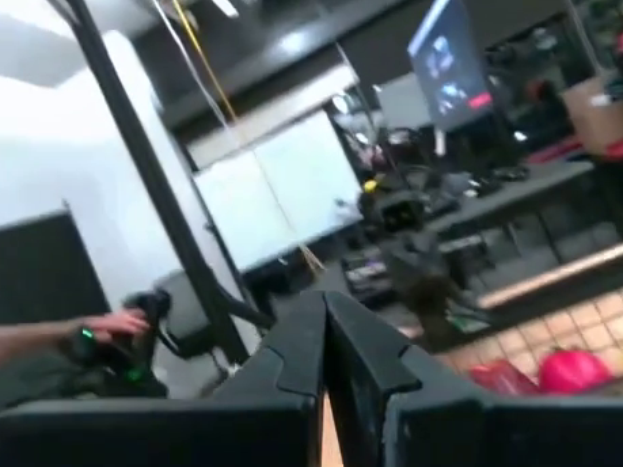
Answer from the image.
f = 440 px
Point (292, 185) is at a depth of 3.50 m.
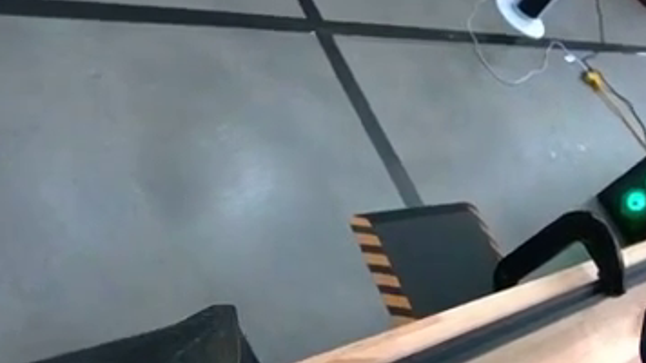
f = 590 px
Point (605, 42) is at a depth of 3.18 m.
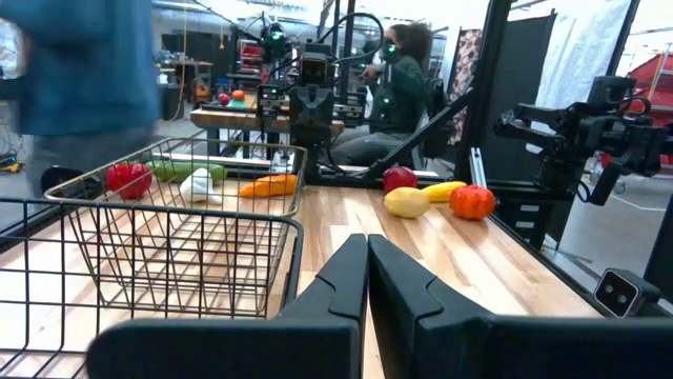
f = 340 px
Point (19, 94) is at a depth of 0.70 m.
